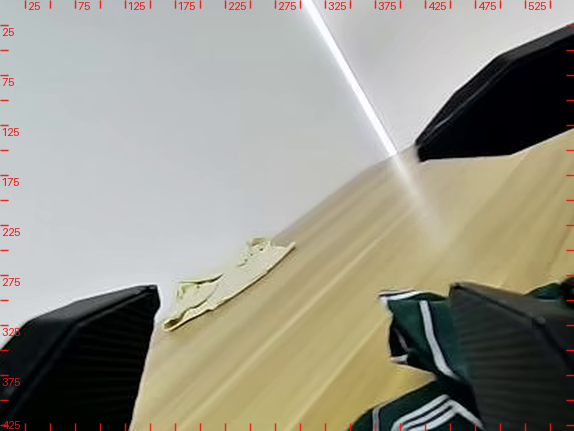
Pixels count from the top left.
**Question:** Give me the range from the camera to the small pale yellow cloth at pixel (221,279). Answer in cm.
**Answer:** about 70.7 centimetres

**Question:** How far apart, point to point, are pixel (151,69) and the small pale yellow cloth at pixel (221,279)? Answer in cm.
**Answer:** about 39.1 centimetres

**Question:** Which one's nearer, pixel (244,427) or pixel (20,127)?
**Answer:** pixel (244,427)

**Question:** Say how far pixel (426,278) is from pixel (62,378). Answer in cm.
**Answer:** about 30.7 centimetres

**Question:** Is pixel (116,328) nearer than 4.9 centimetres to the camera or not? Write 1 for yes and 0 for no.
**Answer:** 0

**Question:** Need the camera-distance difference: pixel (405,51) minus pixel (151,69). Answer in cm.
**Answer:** about 15.3 centimetres

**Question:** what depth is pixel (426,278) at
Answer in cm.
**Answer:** about 33.1 centimetres

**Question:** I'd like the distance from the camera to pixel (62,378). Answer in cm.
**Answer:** about 6.2 centimetres

